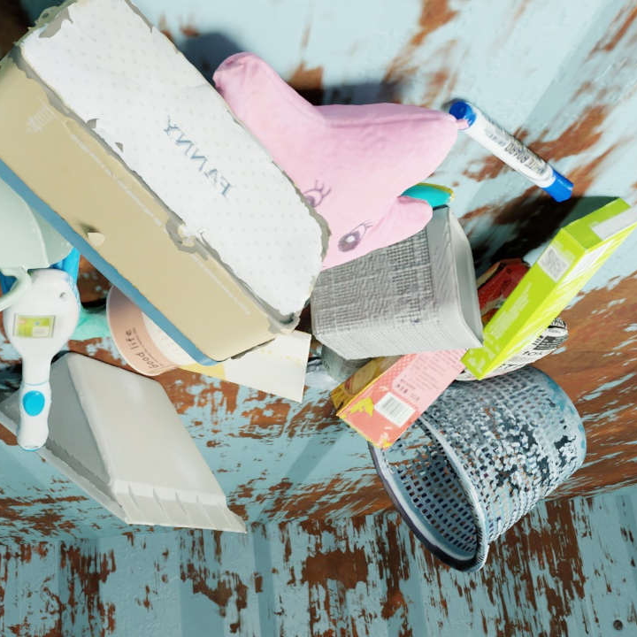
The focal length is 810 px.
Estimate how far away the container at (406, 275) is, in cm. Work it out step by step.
Opposite edges: (310, 297), (478, 299)
Physical span ≈ 12.9 cm
Span in the image = √((478 - 310)² + (299 - 297)²) = 168 px
Depth = focal length × physical span / span in the image = 810 × 12.9 / 168 = 62.2 cm
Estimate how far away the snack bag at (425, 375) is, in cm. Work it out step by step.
Opposite edges: (352, 427), (520, 259)
Physical span ≈ 21.1 cm
Span in the image = √((520 - 352)² + (427 - 259)²) = 238 px
Depth = focal length × physical span / span in the image = 810 × 21.1 / 238 = 71.8 cm
